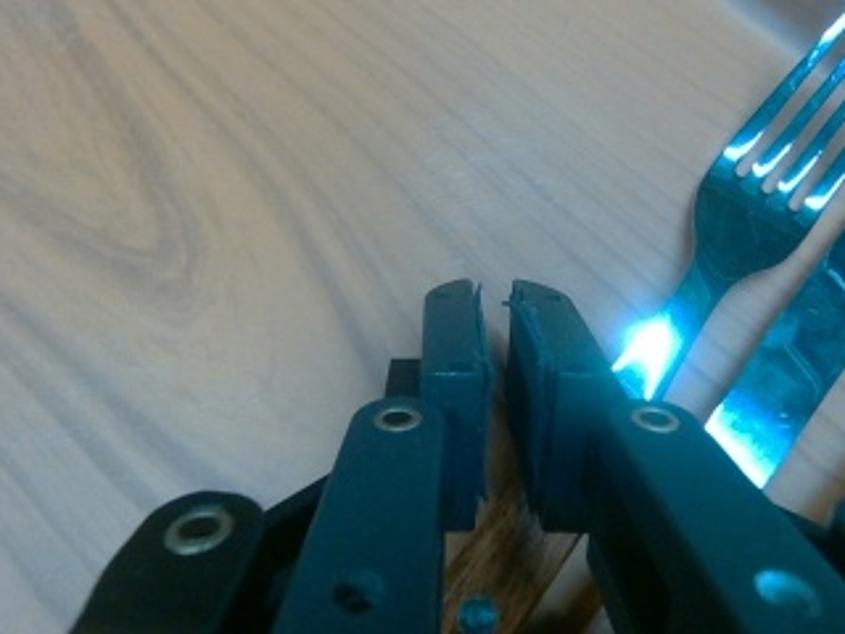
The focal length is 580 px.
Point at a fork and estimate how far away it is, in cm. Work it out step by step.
Pixel: (751, 225)
Endpoints: (717, 161), (809, 228)
Span in pixels = √((809 - 717)² + (228 - 161)²) = 114 px
True span ≈ 2.3 cm
Depth = focal length × true span / span in pixels = 580 × 2.3 / 114 = 11.7 cm
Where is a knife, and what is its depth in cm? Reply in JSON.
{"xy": [798, 363], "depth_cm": 10.8}
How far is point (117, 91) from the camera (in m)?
0.128
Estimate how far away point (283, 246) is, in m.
0.117
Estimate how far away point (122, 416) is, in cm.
10.7
